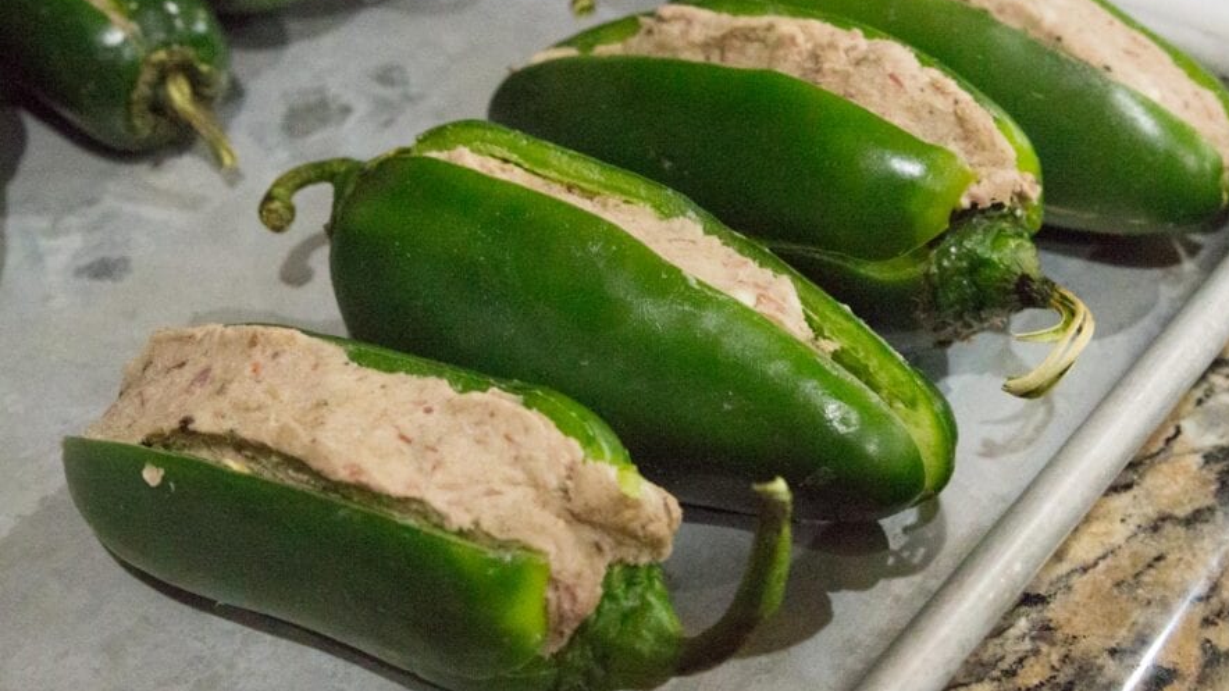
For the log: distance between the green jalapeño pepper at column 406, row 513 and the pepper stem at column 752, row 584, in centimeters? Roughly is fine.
4 cm
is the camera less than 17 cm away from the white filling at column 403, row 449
No
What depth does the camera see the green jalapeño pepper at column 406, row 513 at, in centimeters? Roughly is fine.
24 cm
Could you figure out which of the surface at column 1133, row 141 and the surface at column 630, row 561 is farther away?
The surface at column 1133, row 141
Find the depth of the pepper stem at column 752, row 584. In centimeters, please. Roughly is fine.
22 cm
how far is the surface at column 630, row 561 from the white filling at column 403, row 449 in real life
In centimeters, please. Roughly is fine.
3 cm
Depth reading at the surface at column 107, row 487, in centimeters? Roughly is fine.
26 cm
